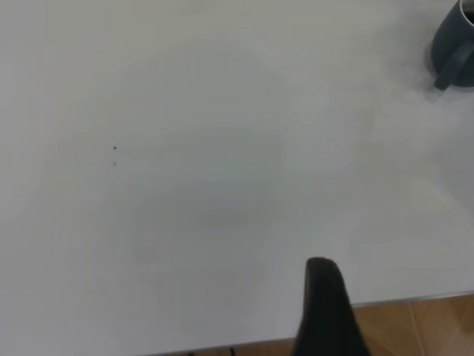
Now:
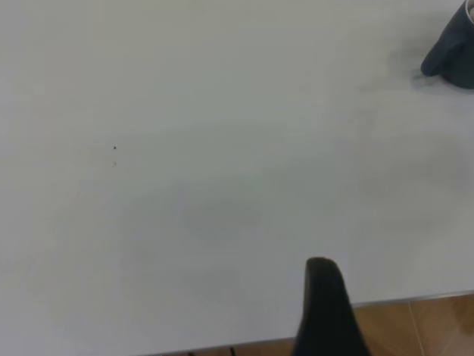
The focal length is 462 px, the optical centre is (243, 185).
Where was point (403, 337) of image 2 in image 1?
[403, 337]
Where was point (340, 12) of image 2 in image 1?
[340, 12]
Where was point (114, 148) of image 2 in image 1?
[114, 147]
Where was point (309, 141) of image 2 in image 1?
[309, 141]
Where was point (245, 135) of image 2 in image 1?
[245, 135]
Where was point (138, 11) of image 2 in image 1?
[138, 11]
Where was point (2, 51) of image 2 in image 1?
[2, 50]
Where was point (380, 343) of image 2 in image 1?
[380, 343]
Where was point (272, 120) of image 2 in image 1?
[272, 120]
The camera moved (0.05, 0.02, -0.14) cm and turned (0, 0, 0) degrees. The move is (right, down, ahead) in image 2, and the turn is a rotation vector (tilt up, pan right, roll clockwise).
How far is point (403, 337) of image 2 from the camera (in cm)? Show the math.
Match in image 1: (403, 337)
Lens distortion: small
Without the rotation = (403, 337) rotated by (0, 0, 0) degrees = (403, 337)
Disparity in x = 403 - 403 = 0 px, too small to triangulate
Estimated depth ~ 129.4 cm
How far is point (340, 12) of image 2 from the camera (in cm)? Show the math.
Match in image 1: (340, 12)
Lens distortion: small
Without the rotation = (340, 12) rotated by (0, 0, 0) degrees = (340, 12)
Disparity in x = 340 - 340 = 0 px, too small to triangulate
Estimated depth ~ 63.6 cm
